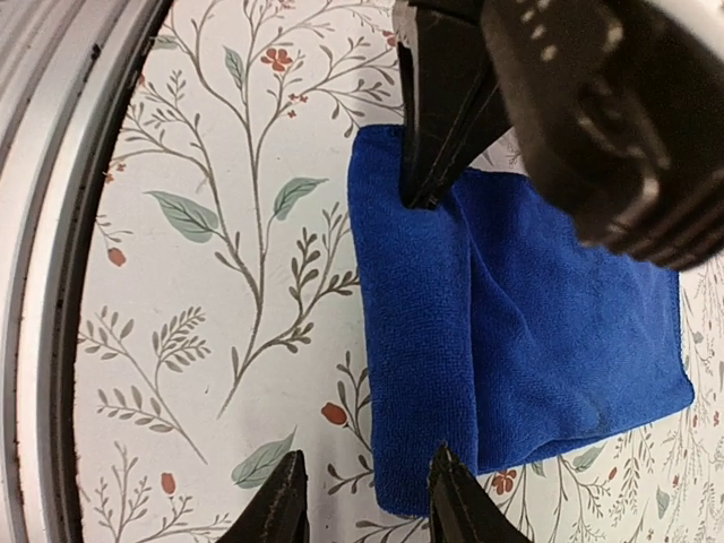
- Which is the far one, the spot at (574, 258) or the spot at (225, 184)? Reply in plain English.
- Comparing how far the spot at (574, 258) and the spot at (225, 184) are from the camera, the farther is the spot at (574, 258).
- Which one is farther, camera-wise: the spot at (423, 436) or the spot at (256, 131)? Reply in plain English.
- Comparing the spot at (256, 131) and the spot at (423, 436), the more distant object is the spot at (256, 131).
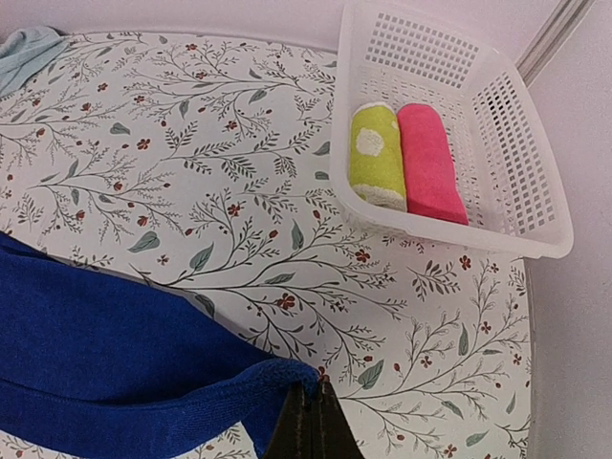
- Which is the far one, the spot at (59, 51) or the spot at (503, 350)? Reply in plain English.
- Comparing how far the spot at (59, 51) and the spot at (503, 350) are from the camera, the farther is the spot at (59, 51).
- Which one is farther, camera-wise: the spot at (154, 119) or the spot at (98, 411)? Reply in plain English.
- Comparing the spot at (98, 411) and the spot at (154, 119), the more distant object is the spot at (154, 119).
